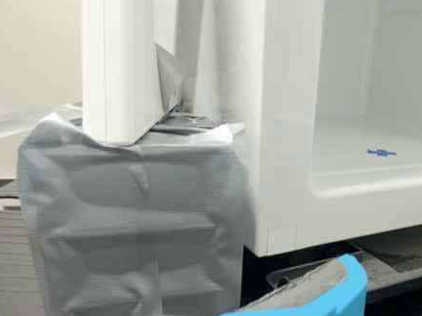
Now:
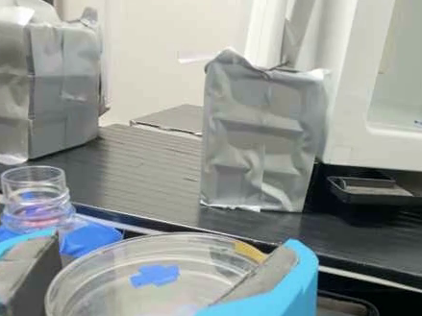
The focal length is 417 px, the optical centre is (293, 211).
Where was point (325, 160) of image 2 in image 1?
[259, 253]
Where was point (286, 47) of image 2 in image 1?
[169, 87]
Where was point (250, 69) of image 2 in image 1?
[98, 148]
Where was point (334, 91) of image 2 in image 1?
[254, 151]
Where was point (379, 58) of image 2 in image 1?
[314, 90]
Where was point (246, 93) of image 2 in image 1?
[101, 188]
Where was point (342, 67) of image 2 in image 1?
[261, 114]
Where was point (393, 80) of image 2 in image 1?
[325, 89]
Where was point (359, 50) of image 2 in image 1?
[282, 84]
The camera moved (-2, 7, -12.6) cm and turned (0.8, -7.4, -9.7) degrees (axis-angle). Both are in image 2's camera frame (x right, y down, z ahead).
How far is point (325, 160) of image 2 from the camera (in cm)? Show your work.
Match in image 1: (259, 253)
Lens distortion: small
Without the rotation = (259, 253) rotated by (-0.8, 7.4, 9.7) degrees = (306, 257)
Disparity in y = 257 - 160 = 97 px
Pixels from centre = 257 - 211 = 46 px
Depth = (focal length * move down - pixels from centre * move ahead) / disparity = (417 * 7 - 46 * (-12.6)) / 97 = (2919 - (-579.6)) / 97 = 3498.6 / 97 = 36.1 cm
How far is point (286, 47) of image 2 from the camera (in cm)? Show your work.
Match in image 1: (169, 87)
Lens distortion: small
Without the rotation = (169, 87) rotated by (-0.8, 7.4, 9.7) degrees = (247, 82)
Disparity in x = 247 - 286 = -39 px
Pixels from centre = 247 - 293 = -46 px
Depth = (focal length * move right - pixels from centre * move ahead) / disparity = (417 * (-2) - (-46) * (-12.6)) / (-39) = (-834 - 579.6) / (-39) = -1413.6 / (-39) = 36.2 cm
